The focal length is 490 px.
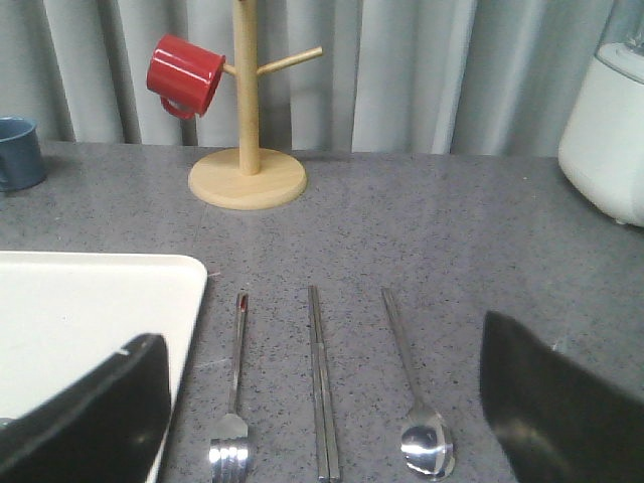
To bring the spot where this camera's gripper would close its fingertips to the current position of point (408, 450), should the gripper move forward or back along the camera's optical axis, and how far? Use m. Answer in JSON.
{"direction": "forward", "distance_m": 0.221}

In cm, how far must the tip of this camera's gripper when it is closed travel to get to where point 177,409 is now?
28.0

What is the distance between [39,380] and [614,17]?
75.0 cm

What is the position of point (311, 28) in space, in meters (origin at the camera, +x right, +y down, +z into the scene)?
(-0.009, -0.256, 0.635)

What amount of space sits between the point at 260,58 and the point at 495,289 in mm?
414

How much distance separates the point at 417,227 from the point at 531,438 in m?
0.480

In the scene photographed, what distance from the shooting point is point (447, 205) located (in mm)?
609

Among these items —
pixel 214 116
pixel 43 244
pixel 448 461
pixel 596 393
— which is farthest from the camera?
pixel 214 116

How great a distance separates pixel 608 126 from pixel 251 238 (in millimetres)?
412

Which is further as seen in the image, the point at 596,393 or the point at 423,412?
the point at 423,412

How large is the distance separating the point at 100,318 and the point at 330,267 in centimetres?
21.5

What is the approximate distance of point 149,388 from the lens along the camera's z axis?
0.328ft

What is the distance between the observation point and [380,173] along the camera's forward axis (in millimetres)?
674

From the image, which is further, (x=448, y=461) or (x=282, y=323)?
(x=282, y=323)

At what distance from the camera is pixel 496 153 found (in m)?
0.743

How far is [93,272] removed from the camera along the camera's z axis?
471 mm

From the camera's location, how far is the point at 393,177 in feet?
2.182

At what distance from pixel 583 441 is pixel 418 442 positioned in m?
0.292

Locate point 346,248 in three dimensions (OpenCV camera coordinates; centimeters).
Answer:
(3.0, 1.9, 52.8)

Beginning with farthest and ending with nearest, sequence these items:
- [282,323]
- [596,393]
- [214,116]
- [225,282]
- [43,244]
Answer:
[214,116], [43,244], [225,282], [282,323], [596,393]

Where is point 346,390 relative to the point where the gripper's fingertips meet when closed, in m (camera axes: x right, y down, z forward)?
(0.018, 0.090, 0.259)

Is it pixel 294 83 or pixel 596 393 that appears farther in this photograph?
pixel 294 83

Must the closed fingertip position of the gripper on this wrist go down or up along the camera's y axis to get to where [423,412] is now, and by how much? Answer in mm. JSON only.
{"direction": "down", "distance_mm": 101}

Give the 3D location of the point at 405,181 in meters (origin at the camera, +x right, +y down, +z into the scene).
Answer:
(0.115, -0.064, 0.658)

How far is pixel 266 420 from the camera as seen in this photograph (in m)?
0.353

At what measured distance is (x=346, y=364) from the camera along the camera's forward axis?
1.300ft

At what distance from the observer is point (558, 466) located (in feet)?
0.271
